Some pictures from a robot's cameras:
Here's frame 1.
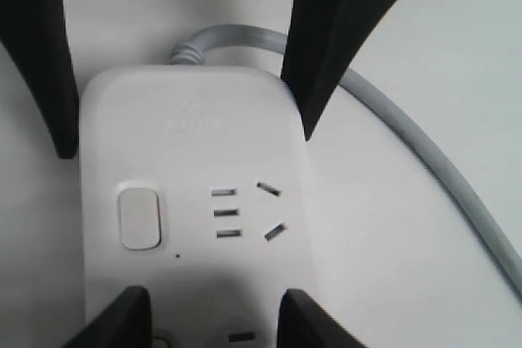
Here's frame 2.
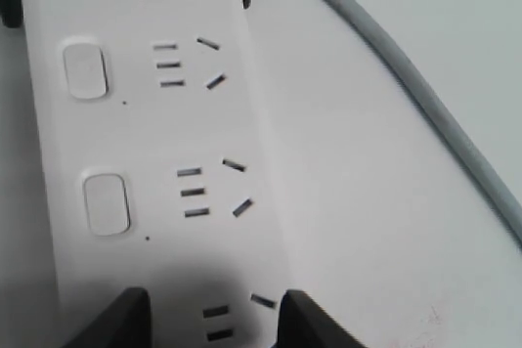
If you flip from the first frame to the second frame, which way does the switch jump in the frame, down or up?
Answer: Up
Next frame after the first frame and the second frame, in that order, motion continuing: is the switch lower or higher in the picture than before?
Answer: Higher
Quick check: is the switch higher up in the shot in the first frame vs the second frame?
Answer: No
